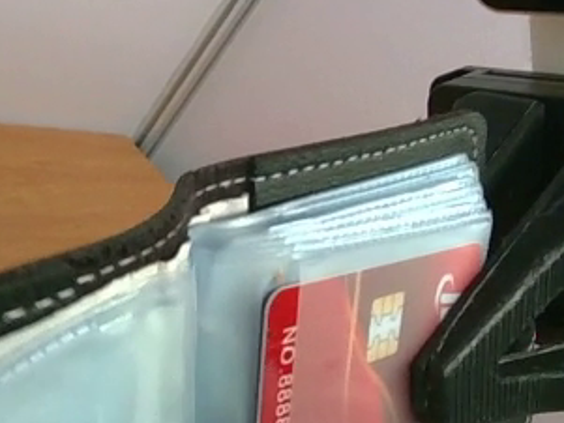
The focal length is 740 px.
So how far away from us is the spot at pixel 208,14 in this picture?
The depth of the spot at pixel 208,14 is 36.6 inches.
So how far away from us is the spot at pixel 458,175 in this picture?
The depth of the spot at pixel 458,175 is 5.1 inches.
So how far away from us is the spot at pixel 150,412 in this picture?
The depth of the spot at pixel 150,412 is 3.6 inches.
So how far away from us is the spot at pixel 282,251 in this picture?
The depth of the spot at pixel 282,251 is 3.8 inches.
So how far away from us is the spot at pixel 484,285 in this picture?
The depth of the spot at pixel 484,285 is 5.2 inches.
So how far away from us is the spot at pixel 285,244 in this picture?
The depth of the spot at pixel 285,244 is 3.9 inches.
